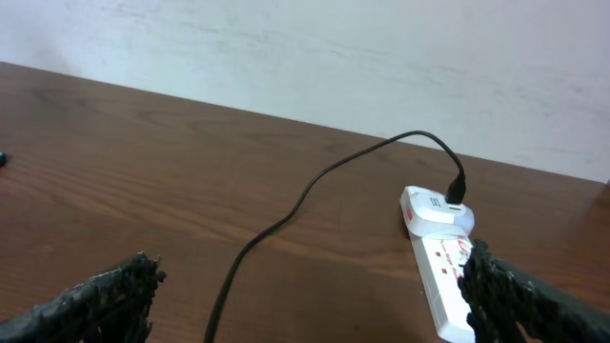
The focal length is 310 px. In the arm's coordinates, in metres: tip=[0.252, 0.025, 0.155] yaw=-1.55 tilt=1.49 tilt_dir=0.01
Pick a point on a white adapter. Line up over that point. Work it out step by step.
White adapter: at (439, 222)
Where the gripper would land: below the image
Error right in the image ~ 0.157 m
Error up in the image ~ 0.189 m
Image right, in the arm's axes = (cos(yaw), sin(yaw)) = (cos(-1.55), sin(-1.55)) = (0.021, -1.000)
Image up, in the arm's axes = (-sin(yaw), cos(yaw)) = (1.000, 0.021)
Move = error right * image right + error up * image up = 0.157 * (0.021, -1.000) + 0.189 * (1.000, 0.021) = (0.192, -0.153) m
New position = tip + move = (0.252, 0.025) + (0.192, -0.153) = (0.444, -0.128) m
Distance to move = sqrt(0.192**2 + (-0.153)**2) = 0.246 m
Already lined up (within 0.02 m)? 0.246 >= 0.02, so no
